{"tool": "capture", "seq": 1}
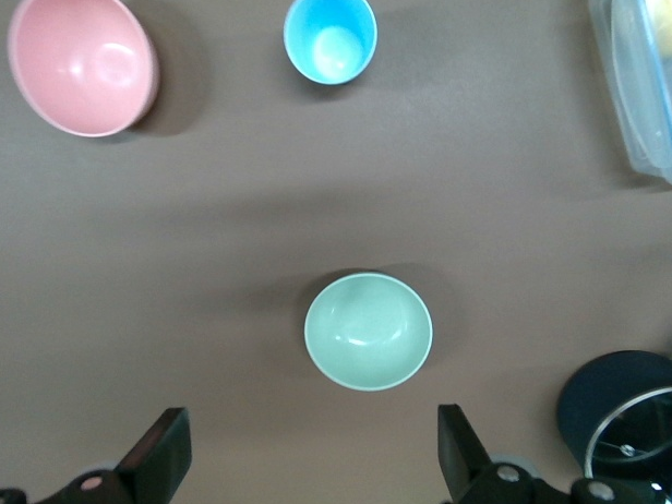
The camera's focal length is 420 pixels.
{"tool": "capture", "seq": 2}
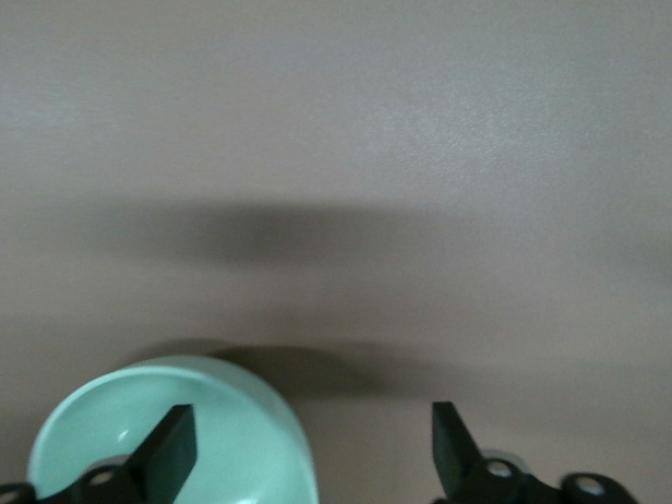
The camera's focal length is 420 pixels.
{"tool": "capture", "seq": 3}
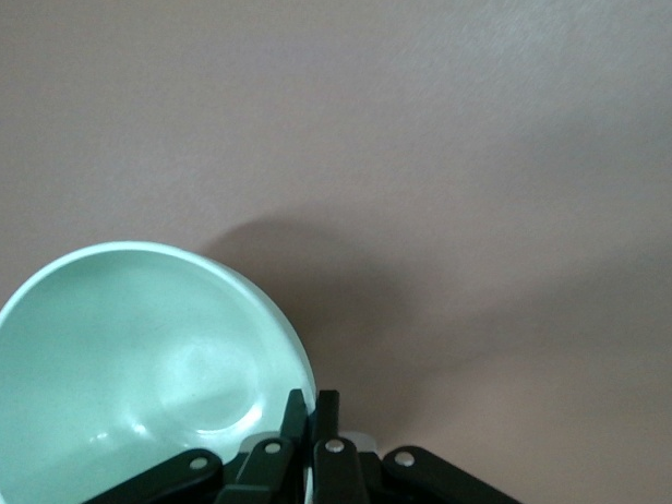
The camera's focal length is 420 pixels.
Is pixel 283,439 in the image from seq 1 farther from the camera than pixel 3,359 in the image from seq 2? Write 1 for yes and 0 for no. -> 1
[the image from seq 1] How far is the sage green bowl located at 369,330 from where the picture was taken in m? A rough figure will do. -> 0.49
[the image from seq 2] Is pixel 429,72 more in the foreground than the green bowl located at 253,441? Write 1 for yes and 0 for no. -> 1
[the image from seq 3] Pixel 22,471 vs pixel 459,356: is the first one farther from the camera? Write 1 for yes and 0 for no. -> 0
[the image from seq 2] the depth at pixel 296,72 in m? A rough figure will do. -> 0.20
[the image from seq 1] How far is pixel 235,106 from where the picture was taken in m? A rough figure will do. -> 0.44
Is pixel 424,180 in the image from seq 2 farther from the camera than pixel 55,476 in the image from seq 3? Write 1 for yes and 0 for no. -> 1
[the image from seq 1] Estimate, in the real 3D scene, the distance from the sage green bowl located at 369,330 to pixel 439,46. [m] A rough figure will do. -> 0.31
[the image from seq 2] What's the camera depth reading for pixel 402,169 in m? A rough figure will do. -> 0.20
